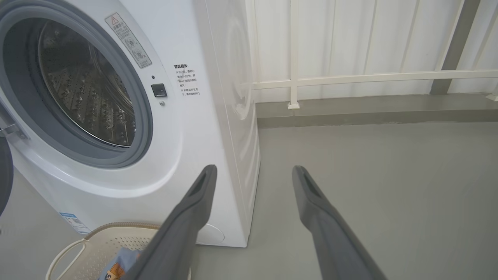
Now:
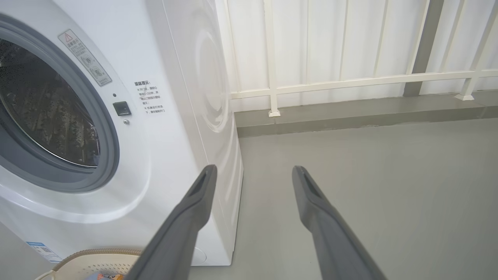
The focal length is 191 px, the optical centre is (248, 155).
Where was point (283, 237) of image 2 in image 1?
[297, 226]
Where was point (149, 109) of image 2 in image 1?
[185, 92]
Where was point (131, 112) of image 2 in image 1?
[167, 94]
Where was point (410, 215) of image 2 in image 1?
[429, 214]
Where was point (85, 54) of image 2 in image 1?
[128, 36]
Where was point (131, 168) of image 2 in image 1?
[162, 148]
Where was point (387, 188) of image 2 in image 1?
[407, 186]
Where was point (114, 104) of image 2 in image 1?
[152, 86]
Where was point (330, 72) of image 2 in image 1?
[354, 66]
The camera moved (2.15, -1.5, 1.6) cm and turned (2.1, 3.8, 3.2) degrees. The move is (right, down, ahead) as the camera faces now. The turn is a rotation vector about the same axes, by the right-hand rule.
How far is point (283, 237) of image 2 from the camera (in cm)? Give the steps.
Match in image 1: (297, 226)
Lens distortion: small
Without the rotation = (297, 226) rotated by (-2.1, -3.8, -3.2) degrees = (288, 230)
Disparity in y = 230 - 237 = -7 px, too small to triangulate
Estimated depth ≈ 57.8 cm
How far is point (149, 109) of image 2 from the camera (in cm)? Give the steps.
Match in image 1: (185, 92)
Lens distortion: small
Without the rotation = (185, 92) rotated by (-2.1, -3.8, -3.2) degrees = (168, 102)
Disparity in x = 168 - 149 = 19 px
Pixels from centre = 168 - 248 = -80 px
Depth = (focal length · move right - pixels from centre · move ahead) / disparity = (191 · 2.15 - (-80) · 1.6) / 19 = (410.65 - (-128)) / 19 = 538.65 / 19 = 28.3 cm
